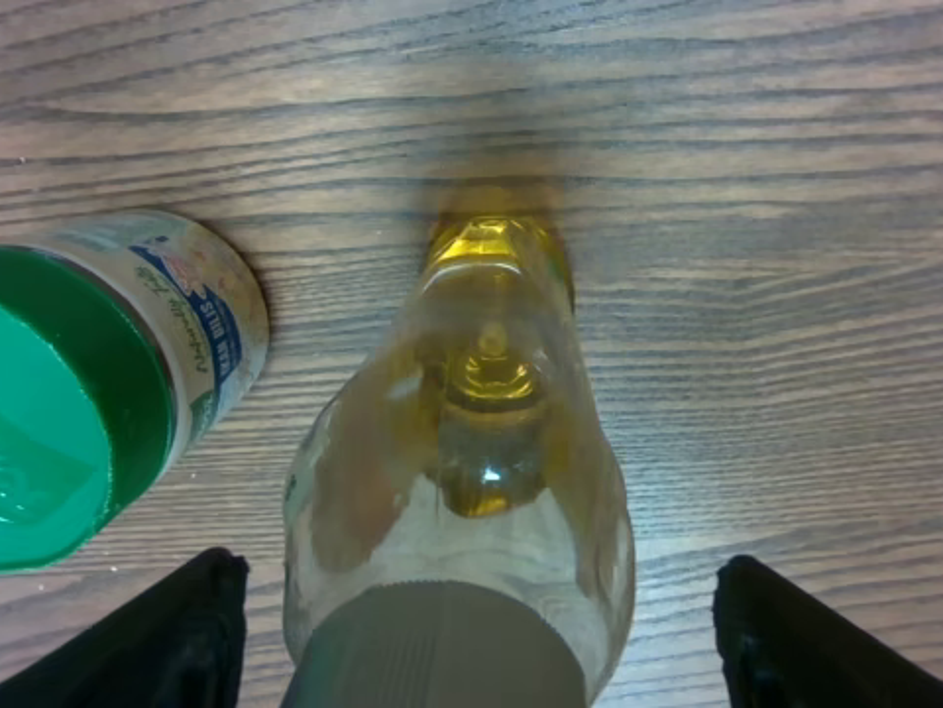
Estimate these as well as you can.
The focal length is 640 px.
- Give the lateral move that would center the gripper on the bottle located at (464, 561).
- Left by 0.3 centimetres
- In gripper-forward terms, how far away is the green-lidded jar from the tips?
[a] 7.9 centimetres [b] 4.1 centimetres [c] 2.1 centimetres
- b
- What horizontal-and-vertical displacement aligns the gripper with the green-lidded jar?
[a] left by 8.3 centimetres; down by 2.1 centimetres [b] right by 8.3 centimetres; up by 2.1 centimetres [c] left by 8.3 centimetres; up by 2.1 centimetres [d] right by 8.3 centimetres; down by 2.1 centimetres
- c
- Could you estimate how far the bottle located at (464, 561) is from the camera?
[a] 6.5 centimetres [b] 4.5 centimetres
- a
